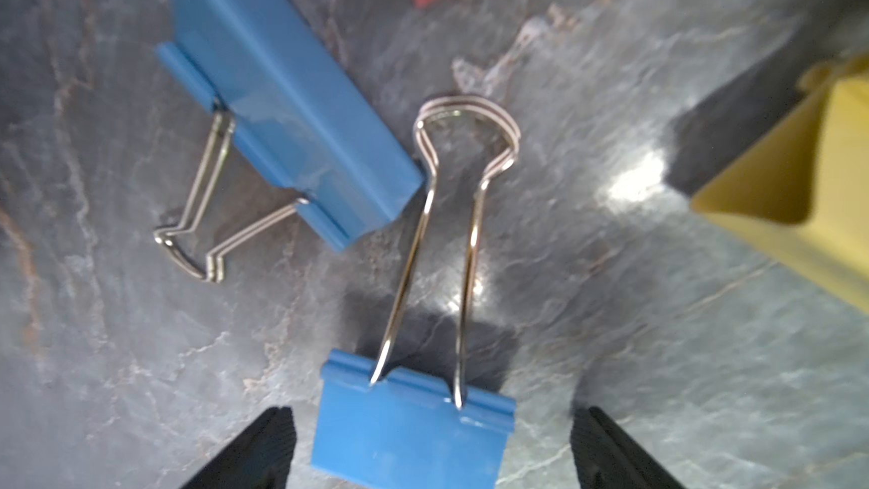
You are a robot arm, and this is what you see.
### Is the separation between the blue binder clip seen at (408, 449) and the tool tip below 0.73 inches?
Yep

